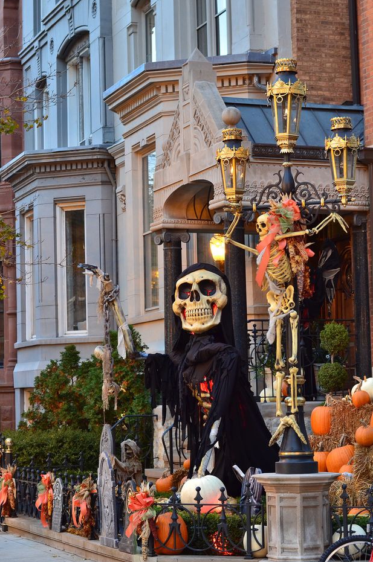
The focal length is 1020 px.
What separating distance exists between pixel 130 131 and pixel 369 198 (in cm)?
664

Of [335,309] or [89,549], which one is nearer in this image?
[89,549]

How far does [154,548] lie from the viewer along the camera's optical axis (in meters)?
9.36

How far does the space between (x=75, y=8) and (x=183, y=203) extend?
10.3 metres

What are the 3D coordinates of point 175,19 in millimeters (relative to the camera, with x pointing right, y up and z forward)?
(-202, 4850, 18902)

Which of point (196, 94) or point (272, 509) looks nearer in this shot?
point (272, 509)

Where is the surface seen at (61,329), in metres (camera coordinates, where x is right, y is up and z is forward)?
(-2.68, -1.05, 21.96)

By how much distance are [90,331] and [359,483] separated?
455 inches

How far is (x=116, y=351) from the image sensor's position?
17275 mm

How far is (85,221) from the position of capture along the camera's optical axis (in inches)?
849

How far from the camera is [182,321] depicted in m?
11.2

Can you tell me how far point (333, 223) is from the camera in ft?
53.0

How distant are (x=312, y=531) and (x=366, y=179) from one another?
20.8 ft

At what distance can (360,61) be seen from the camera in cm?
1596

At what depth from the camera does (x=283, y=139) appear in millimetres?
9014

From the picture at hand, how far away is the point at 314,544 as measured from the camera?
8.79 m

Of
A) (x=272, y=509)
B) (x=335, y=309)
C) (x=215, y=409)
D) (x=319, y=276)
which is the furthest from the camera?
(x=335, y=309)

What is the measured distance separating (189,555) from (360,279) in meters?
5.34

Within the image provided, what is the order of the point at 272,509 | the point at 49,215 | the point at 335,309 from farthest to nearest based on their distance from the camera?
1. the point at 49,215
2. the point at 335,309
3. the point at 272,509

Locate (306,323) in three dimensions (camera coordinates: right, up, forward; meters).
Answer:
(1.56, -0.56, 13.27)

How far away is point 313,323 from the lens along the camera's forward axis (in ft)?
45.7

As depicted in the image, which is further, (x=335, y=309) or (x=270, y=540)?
(x=335, y=309)

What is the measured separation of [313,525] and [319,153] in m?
6.08
